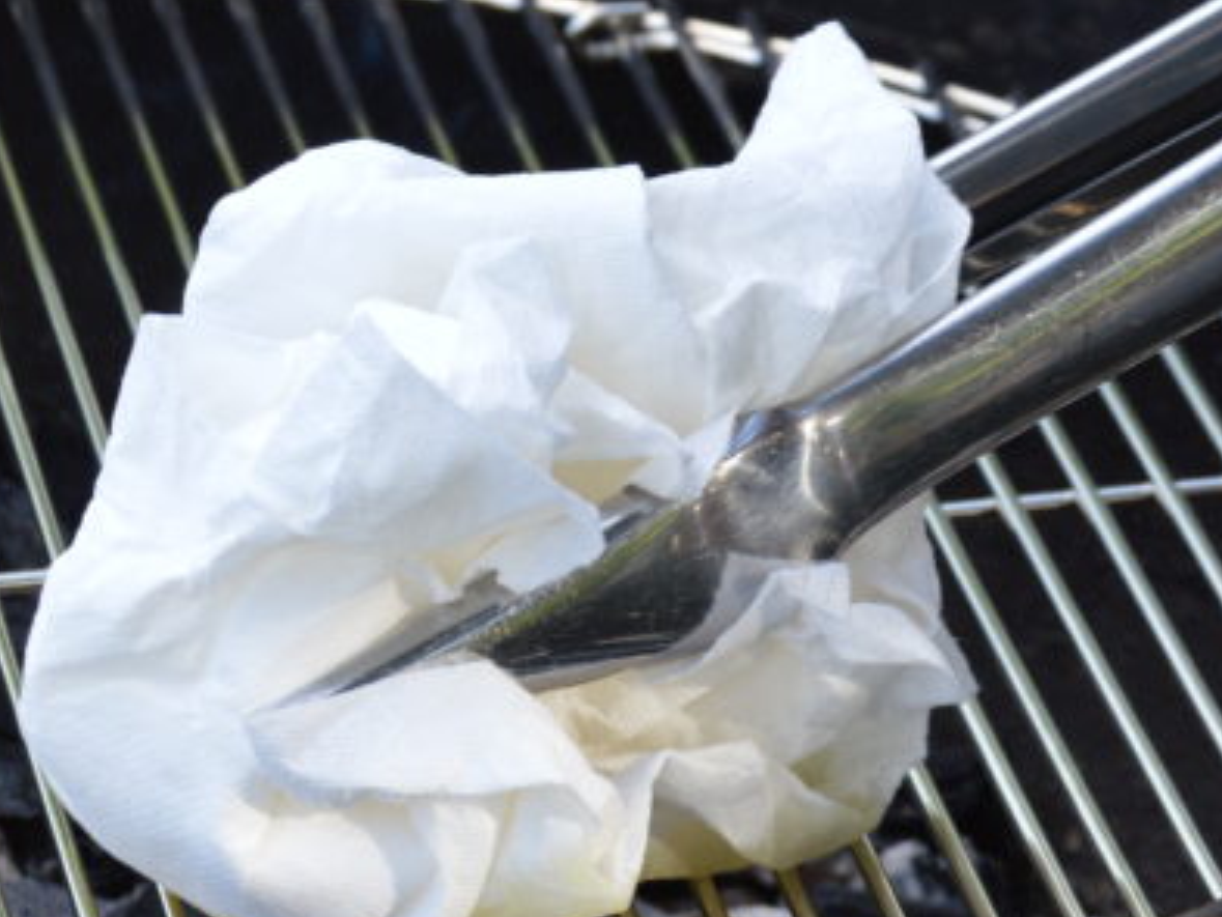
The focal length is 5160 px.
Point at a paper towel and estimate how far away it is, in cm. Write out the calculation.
Position in the image: (505, 461)
Endpoints: (110, 850), (928, 169)
Size in pixels = √((928 − 110)² + (850 − 169)²) = 1064 px
True size ≈ 17.5 cm
Depth = focal length × true size ÷ size in pixels = 5160 × 17.5 ÷ 1064 = 84.9 cm
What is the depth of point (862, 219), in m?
0.85
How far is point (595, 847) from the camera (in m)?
0.84
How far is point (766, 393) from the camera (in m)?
0.86
